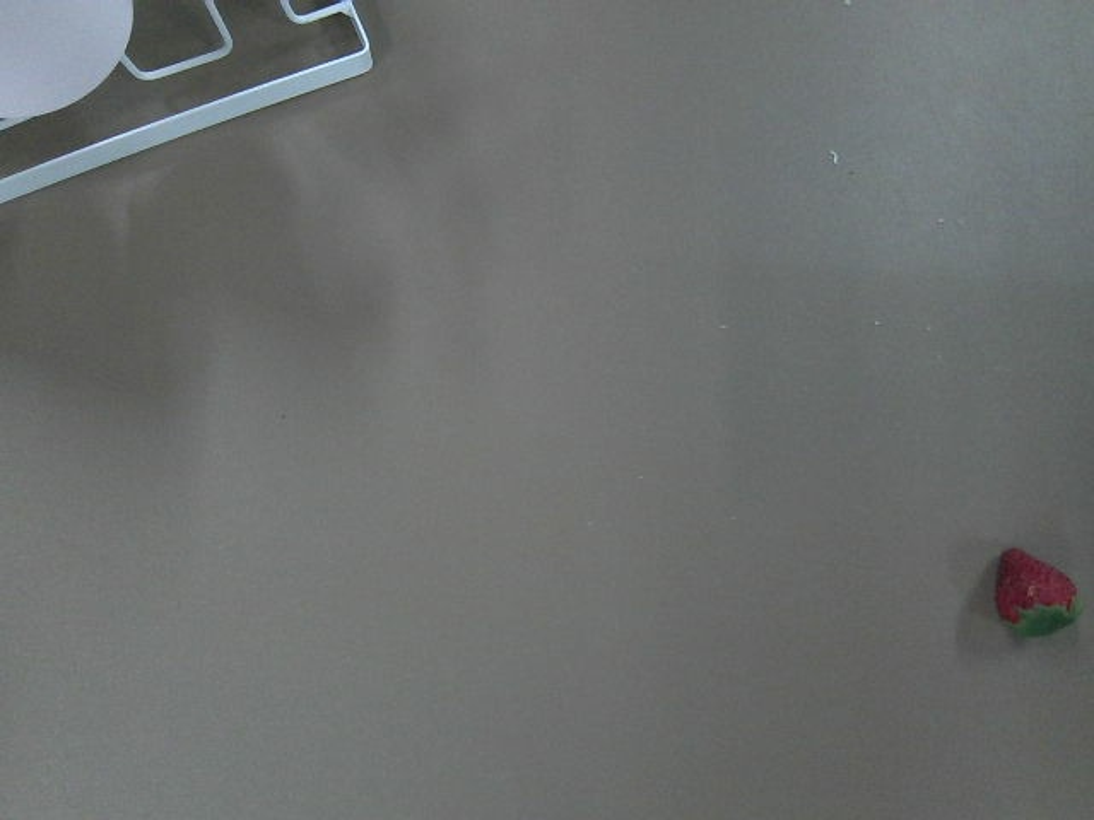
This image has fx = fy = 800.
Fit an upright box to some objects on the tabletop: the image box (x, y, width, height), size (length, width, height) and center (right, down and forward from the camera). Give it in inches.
red strawberry: [995, 548, 87, 89]; [1.2, 1.1, 1.1]; [8.1, 3.2, 13.5] in

